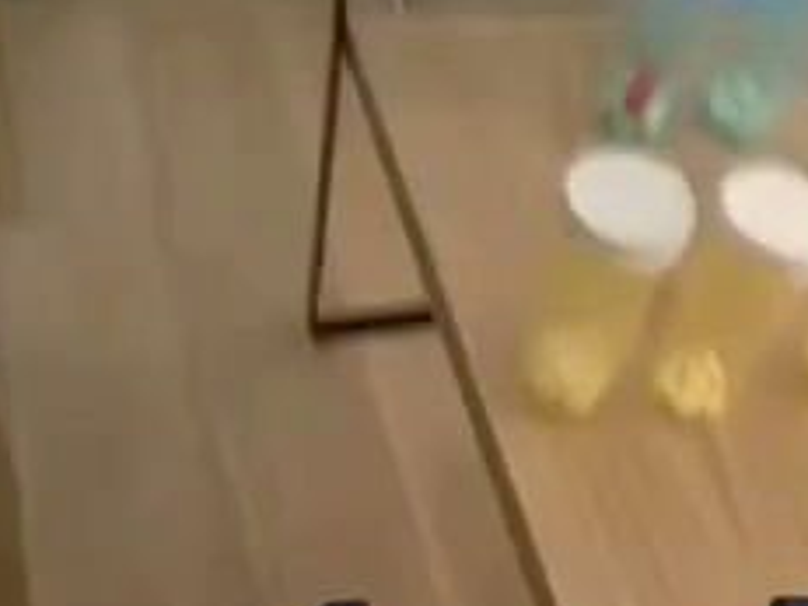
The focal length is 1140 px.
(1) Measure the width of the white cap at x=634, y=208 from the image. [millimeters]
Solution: Approximately 28 mm.
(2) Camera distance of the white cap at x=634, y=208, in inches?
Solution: Roughly 9 in from the viewpoint.
